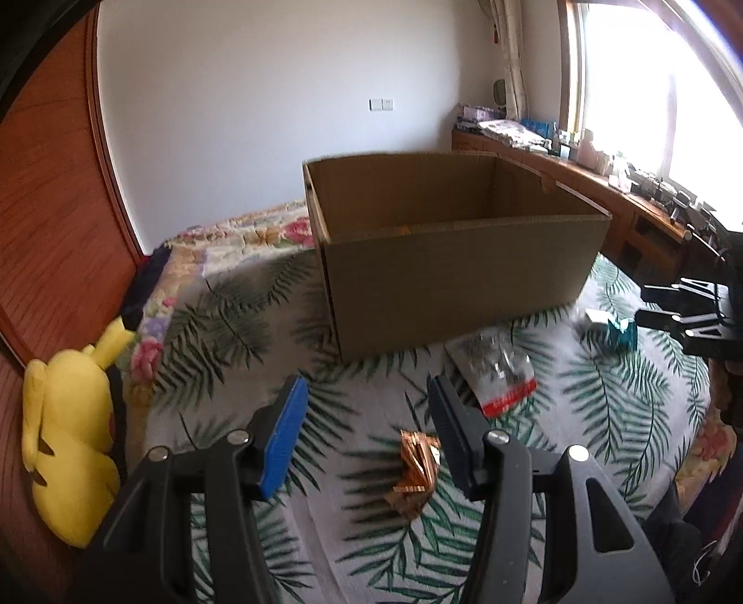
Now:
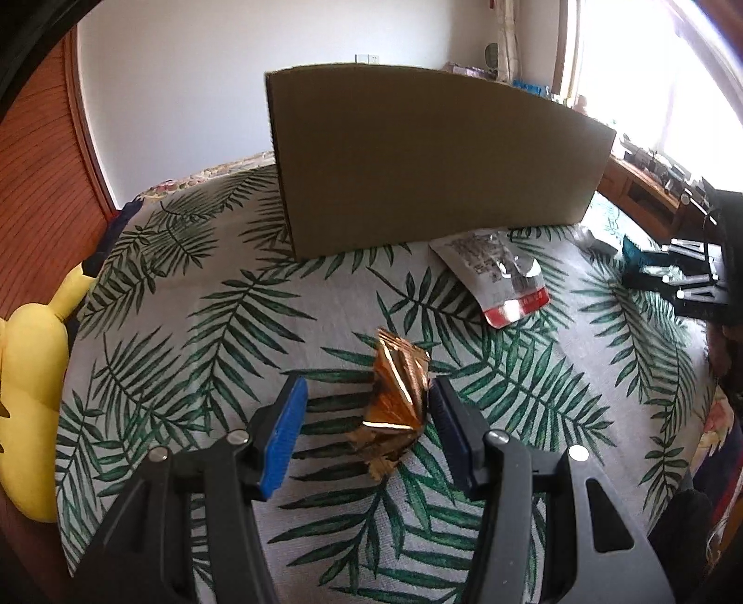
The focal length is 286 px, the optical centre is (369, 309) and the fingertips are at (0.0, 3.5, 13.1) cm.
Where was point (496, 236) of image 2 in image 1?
[497, 340]
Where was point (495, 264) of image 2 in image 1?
[493, 367]
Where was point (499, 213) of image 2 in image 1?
[504, 308]
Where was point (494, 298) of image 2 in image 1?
[490, 396]
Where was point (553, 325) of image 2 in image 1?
[536, 409]
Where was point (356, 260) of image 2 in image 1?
[389, 363]
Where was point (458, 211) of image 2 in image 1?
[469, 314]
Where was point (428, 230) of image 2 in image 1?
[444, 332]
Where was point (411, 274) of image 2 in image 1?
[430, 376]
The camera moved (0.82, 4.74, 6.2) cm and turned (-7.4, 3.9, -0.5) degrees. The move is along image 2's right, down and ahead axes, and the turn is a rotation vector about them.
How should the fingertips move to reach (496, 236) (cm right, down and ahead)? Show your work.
Same point in image 1: (497, 340)
Lens distortion: too large to triangulate
Estimated depth ~ 17.9 cm
Right of the camera ~ 8.8 cm
Down from the camera ~ -5.0 cm
From the fingertips = (right, down, depth) - fingertips = (8.8, -5.0, 17.9) - (0.0, 3.5, 13.1) = (8.8, -8.5, 4.8) cm
Between the fingers? no
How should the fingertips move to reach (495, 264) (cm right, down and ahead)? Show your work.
Same point in image 1: (493, 367)
Lens distortion: too large to triangulate
Estimated depth ~ 16.3 cm
Right of the camera ~ 7.8 cm
Down from the camera ~ -2.7 cm
From the fingertips = (right, down, depth) - fingertips = (7.8, -2.7, 16.3) - (0.0, 3.5, 13.1) = (7.8, -6.2, 3.2) cm
Between the fingers? no
